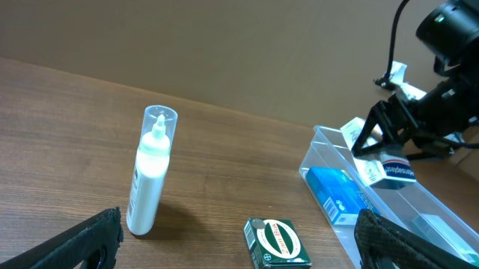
In this image, is the bottle narrower than 50 millimetres? Reply YES or NO.
Answer: YES
Which is further into the scene, the green box or the bottle?
Answer: The green box, by depth.
